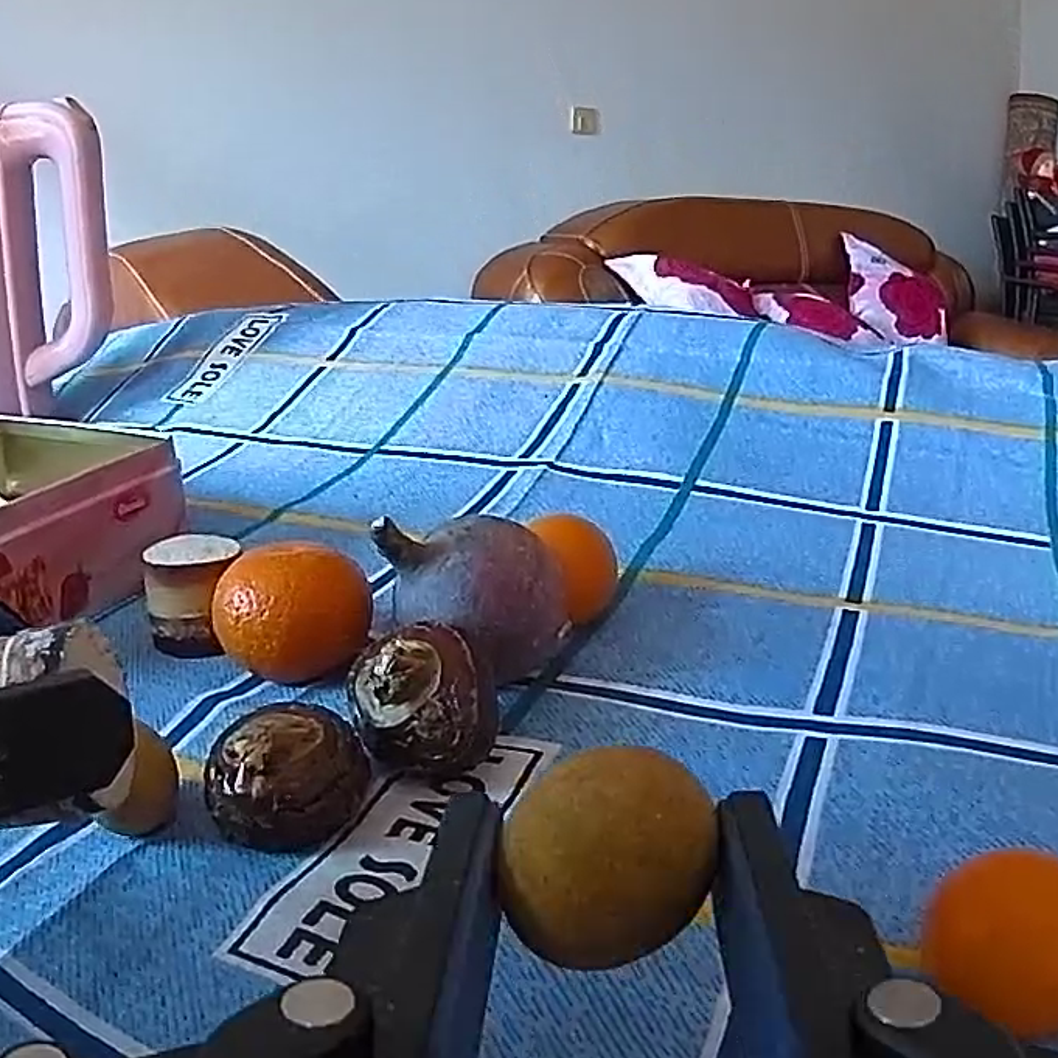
Operator: Hit the blue checked cloth near x=937, y=600 from its left side, as seen in the image: would it move toward the picture's middle?
a. no
b. yes
Robot: a
Operator: To push the orange near x=1023, y=937 closer to the yellow-brown round fruit near x=608, y=852, which way in the camera image should the gripper shove it, right or left?
a. left
b. right
Robot: a
Operator: Reading the objects left to right like words in a sentence, does the yellow-brown round fruit near x=608, y=852 come after or before the orange near x=1023, y=937?
a. before
b. after
Robot: a
Operator: In a per-half count of items, which half's total, right or left, does the blue checked cloth near x=937, y=600 not add to?
a. right
b. left
Robot: b
